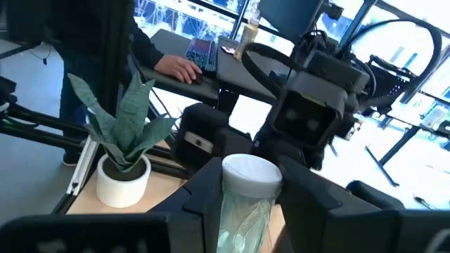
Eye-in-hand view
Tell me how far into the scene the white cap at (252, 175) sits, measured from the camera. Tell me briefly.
About 92 mm.
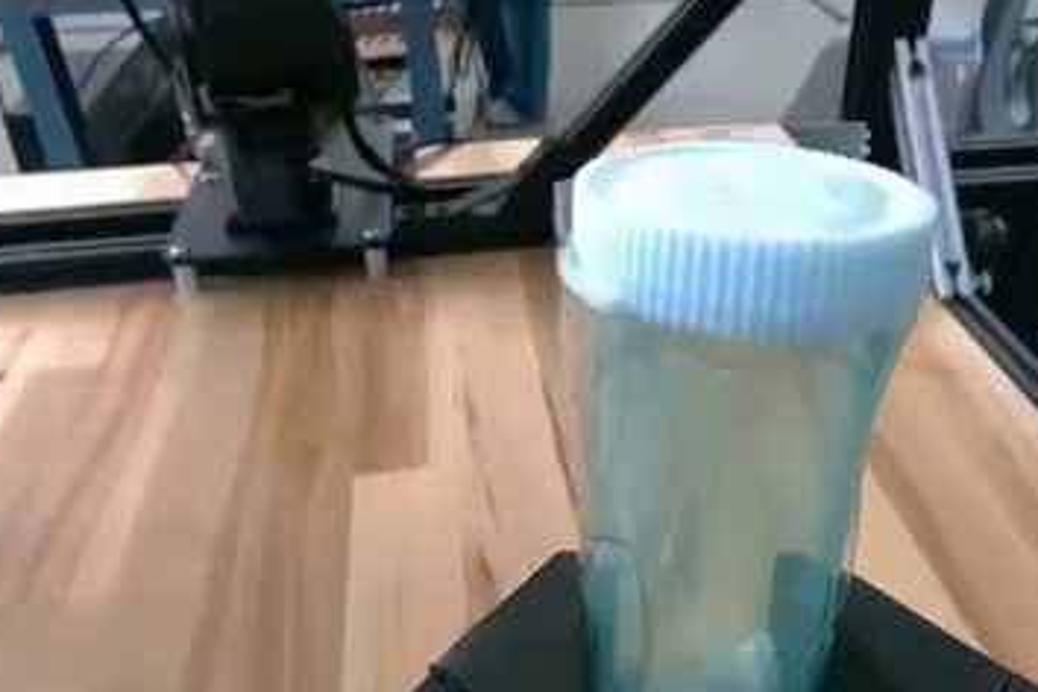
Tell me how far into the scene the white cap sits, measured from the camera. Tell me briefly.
About 67 mm.
